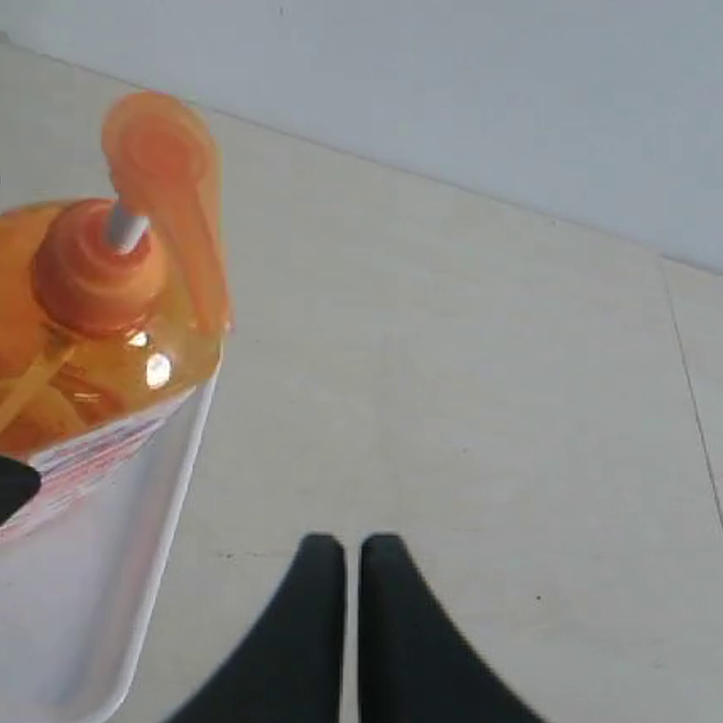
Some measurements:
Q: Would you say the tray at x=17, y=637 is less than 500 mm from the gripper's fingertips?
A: Yes
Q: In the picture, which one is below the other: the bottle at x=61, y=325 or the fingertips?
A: The fingertips
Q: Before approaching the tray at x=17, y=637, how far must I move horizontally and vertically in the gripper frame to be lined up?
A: Left: 157 mm, down: 177 mm
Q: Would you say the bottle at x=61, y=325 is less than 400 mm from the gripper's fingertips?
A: Yes
